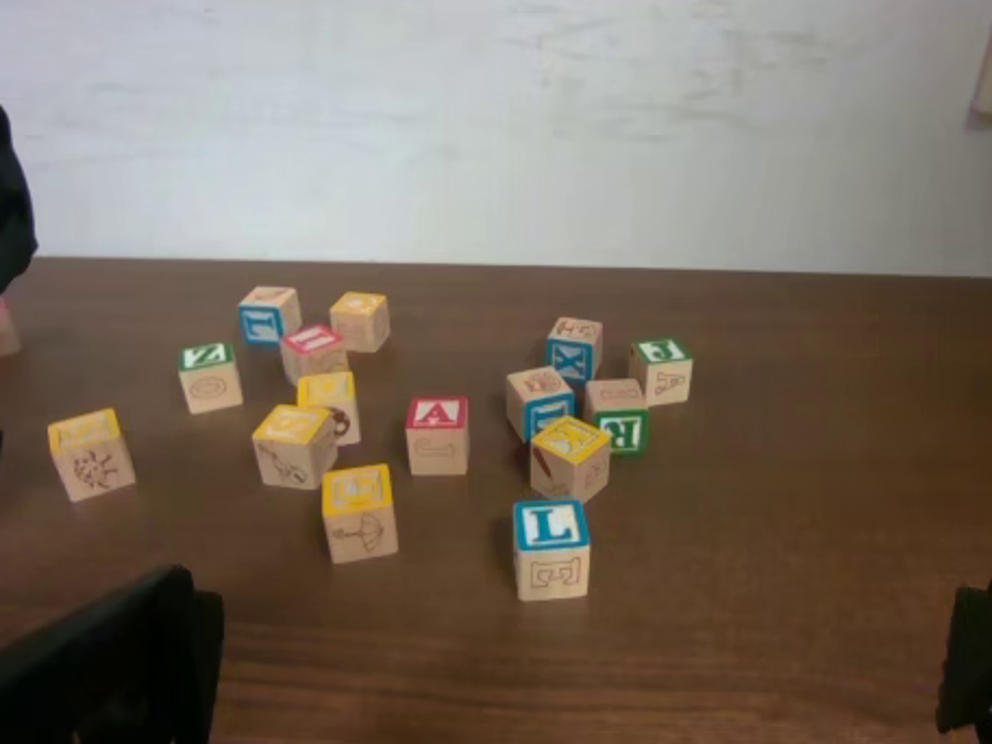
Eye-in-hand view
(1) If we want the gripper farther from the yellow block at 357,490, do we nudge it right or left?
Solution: right
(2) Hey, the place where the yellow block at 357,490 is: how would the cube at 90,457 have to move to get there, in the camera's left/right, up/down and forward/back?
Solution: right: 145 mm, then down: 9 mm, then back: 33 mm
